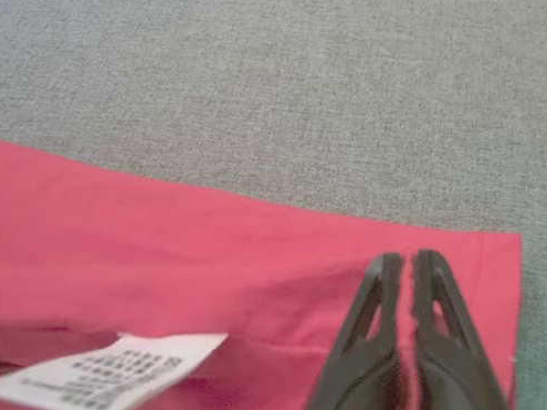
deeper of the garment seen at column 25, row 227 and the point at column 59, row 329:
garment seen at column 25, row 227
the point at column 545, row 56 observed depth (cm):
21.1
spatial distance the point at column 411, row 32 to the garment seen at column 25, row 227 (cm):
16.3
